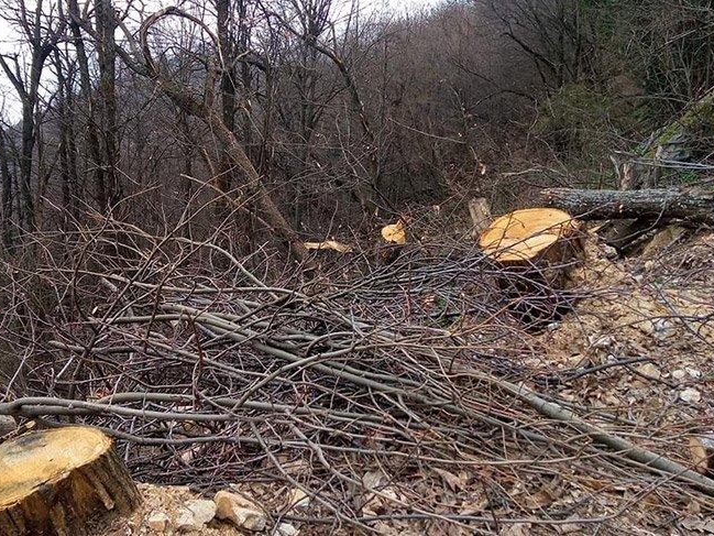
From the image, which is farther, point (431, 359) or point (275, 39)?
point (275, 39)

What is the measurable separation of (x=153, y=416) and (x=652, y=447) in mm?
2204

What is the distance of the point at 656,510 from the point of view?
227cm

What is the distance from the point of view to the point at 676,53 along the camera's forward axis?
33.3 ft

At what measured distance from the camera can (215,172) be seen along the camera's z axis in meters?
7.29

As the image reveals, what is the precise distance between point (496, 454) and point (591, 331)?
65.3 inches

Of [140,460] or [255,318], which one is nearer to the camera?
[140,460]

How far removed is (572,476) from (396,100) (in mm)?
12202

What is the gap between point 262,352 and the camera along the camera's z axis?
10.1 ft

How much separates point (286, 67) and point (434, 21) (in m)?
10.1

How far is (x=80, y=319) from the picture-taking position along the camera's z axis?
3.28 meters

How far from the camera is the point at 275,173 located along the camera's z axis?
397 inches

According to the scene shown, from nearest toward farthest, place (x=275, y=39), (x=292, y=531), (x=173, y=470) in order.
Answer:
1. (x=292, y=531)
2. (x=173, y=470)
3. (x=275, y=39)

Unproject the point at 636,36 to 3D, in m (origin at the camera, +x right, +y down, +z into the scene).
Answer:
(5.06, -4.19, 10.12)

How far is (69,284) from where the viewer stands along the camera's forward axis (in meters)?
2.94

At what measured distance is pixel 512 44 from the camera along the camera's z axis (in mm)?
16279

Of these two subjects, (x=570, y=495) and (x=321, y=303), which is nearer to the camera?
(x=570, y=495)

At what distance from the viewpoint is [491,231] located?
454 centimetres

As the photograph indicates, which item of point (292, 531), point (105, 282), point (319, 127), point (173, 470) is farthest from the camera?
point (319, 127)

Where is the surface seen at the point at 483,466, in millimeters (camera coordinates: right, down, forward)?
(538, 847, 2348)

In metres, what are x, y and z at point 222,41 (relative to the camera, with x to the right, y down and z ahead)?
(-2.00, -3.37, 7.97)

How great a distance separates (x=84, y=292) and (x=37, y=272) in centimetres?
39

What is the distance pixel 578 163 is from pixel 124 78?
8351mm
